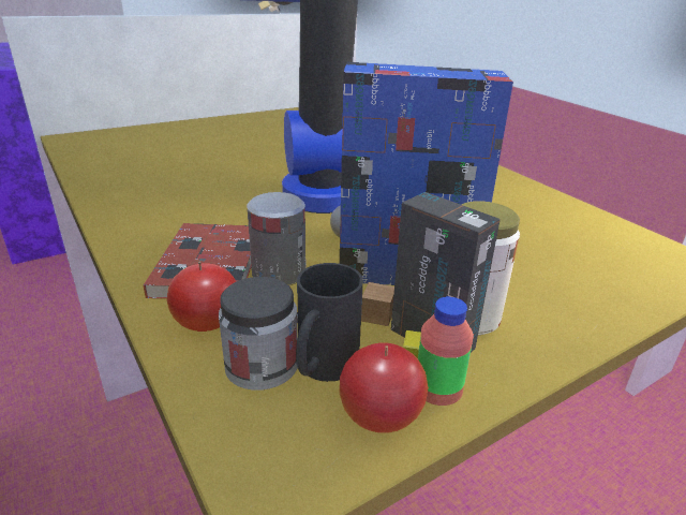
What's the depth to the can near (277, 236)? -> 26.4 in from the camera.
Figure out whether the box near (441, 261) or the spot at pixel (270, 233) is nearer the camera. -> That would be the box near (441, 261).
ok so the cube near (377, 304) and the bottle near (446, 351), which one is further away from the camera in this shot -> Looks like the cube.
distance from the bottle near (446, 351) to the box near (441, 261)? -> That's roughly 3.8 in.
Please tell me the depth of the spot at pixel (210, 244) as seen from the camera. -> Somewhere near 30.4 in.
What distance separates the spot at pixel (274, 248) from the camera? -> About 26.7 in.
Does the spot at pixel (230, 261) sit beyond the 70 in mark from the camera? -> No.
